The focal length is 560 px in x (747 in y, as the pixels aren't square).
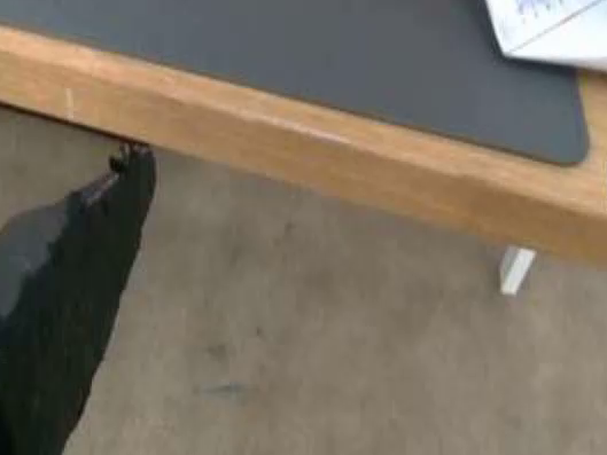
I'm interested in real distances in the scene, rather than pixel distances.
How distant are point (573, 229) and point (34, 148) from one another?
3.879ft

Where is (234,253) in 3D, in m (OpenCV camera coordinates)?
(-0.126, 0.037, 1.096)

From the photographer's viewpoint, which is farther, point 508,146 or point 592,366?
point 592,366

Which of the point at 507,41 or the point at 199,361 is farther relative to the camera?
the point at 199,361

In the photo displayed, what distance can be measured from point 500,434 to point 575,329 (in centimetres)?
25.6

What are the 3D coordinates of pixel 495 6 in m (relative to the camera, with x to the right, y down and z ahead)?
(0.077, -0.066, 0.213)

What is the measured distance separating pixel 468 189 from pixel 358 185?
0.130 ft

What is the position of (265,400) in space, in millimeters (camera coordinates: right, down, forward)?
(-58, 215, 959)

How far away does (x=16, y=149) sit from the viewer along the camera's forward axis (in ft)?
3.85

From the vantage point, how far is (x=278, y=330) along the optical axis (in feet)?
3.37

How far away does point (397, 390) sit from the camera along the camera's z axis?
990 millimetres

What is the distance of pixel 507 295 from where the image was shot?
110.9cm

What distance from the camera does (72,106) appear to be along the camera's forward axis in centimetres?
21.9

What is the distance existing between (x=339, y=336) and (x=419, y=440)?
194 mm

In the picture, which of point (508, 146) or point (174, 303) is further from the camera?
point (174, 303)

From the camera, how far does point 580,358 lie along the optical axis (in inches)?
41.44

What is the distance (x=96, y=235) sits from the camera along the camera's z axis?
103 millimetres

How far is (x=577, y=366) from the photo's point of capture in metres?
1.04

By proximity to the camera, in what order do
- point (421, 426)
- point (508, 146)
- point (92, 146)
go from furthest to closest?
point (92, 146)
point (421, 426)
point (508, 146)

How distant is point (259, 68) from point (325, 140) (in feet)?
0.12

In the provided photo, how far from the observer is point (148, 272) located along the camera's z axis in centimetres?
106.0

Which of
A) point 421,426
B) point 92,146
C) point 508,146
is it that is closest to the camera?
point 508,146

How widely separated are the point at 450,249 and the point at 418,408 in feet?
0.94
